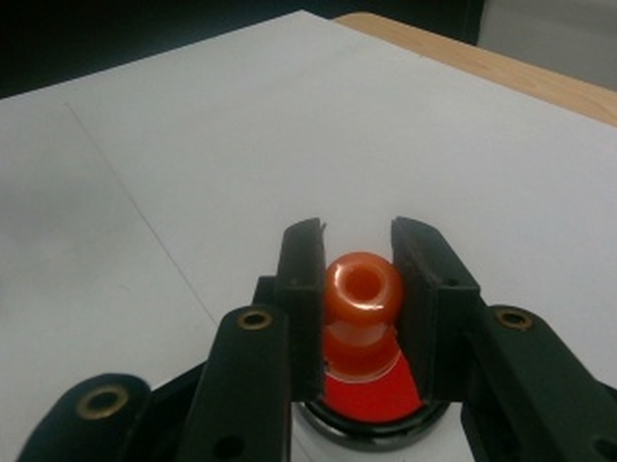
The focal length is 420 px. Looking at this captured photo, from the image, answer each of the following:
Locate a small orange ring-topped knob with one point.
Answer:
(361,289)

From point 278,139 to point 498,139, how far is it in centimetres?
15.6

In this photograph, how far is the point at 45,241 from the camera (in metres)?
0.249

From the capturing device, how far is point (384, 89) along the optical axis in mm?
353

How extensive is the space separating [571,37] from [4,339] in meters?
1.652

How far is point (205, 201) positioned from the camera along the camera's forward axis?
264 millimetres

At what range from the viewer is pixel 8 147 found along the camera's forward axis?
328 mm

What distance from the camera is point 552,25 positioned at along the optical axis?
4.428ft

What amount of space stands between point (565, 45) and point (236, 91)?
1428 millimetres

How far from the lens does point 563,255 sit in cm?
21.0

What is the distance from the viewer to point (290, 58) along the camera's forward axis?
0.409 meters

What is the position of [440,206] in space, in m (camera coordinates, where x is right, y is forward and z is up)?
(0.078, 0.243, 0.014)

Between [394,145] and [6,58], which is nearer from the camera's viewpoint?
[394,145]

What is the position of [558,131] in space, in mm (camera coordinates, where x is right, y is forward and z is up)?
(177, 289, 70)

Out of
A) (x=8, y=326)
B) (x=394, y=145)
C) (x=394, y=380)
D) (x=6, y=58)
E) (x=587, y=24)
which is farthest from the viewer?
(x=587, y=24)

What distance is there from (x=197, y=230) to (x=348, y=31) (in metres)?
0.316

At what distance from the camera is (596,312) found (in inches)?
7.27
